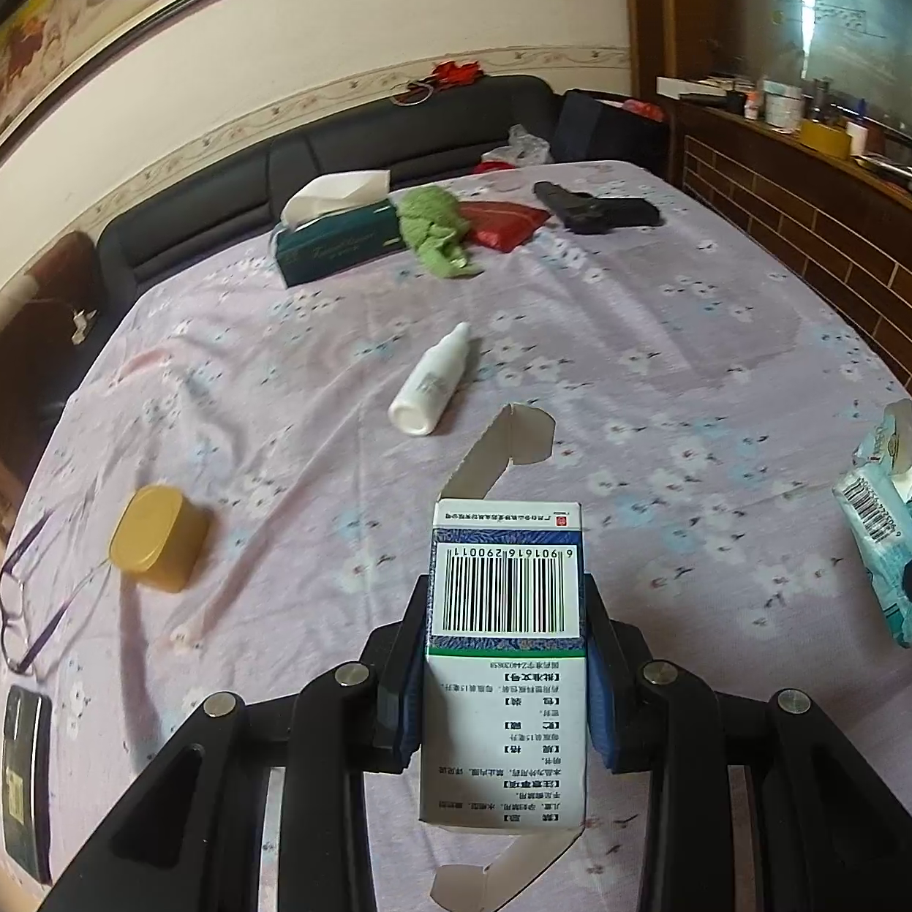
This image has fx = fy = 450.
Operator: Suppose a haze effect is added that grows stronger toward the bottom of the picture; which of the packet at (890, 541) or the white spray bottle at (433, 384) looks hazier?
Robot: The packet.
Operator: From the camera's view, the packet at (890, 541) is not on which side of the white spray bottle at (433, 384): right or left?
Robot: Left.
